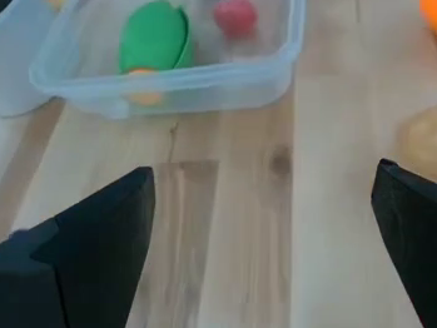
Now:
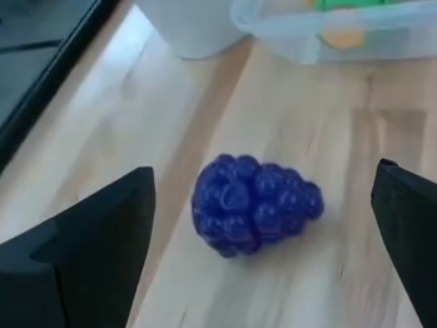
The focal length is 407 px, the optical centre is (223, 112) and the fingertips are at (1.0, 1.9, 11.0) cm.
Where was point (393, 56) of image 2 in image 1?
[191, 110]
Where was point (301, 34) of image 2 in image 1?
[103, 95]
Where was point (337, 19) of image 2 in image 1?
[134, 82]
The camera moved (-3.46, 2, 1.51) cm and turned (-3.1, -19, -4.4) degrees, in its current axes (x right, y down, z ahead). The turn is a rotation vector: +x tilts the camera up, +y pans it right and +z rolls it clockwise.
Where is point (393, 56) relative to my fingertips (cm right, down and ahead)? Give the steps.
Match in image 1: (191, 110)
Lens distortion: small
Without the rotation = (191, 110) rotated by (3.1, 19, 4.4) degrees = (329, 90)
Disparity in x = 329 − 393 = -64 px
Pixels from centre = 329 − 223 = 106 px
Depth = (focal length × move right − pixels from centre × move ahead) ÷ disparity = (407 × (-3.46) − 106 × 1.51) ÷ (-64) = (-1408.22 − 160.06) ÷ (-64) = -1568.28 ÷ (-64) = 24.5 cm
Right of the camera = (x − centre x) × depth ÷ focal length = (393 − 223) × 24.5 ÷ 407 = 10.2 cm
Down from the camera = (y − centre y) × depth ÷ focal length = (56 − 112) × 24.5 ÷ 407 = -3.4 cm
Offset = (right, down, depth) − fingertips = (10.2, -3.4, 24.5) − (1.0, 1.9, 11.0) = (9.2, -5.3, 13.5) cm
If I closed now, would that point be between the fingertips? no
